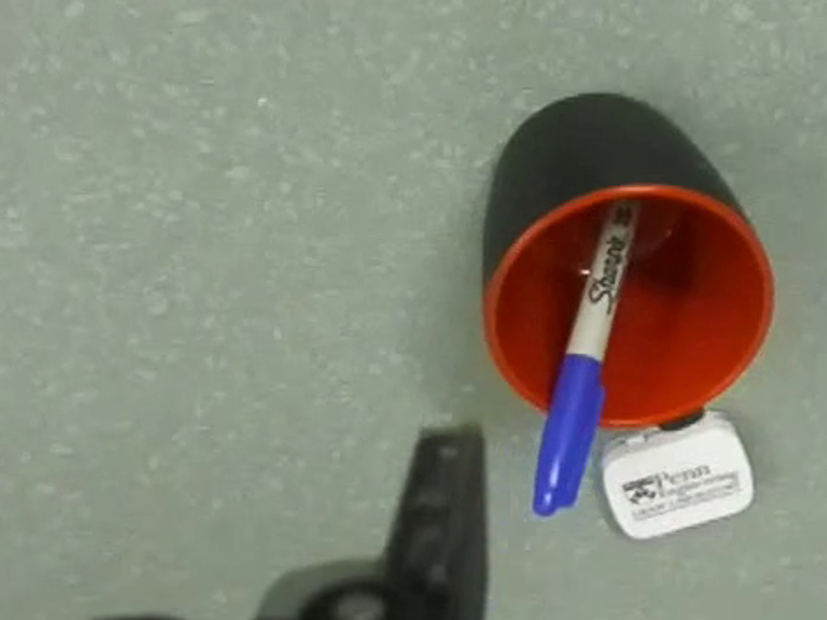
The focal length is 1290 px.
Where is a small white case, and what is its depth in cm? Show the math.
Position in the image: (678, 477)
Edges: (605, 497), (747, 454)
Apparent span = sqrt((747 - 605)^2 + (497 - 454)^2) = 148 px
True span ≈ 6.1 cm
Distance from the camera = focal length * true span / apparent span = 1290 * 6.1 / 148 = 53.2 cm
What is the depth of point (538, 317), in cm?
43.8
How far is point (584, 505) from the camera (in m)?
0.55
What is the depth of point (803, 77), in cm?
44.9
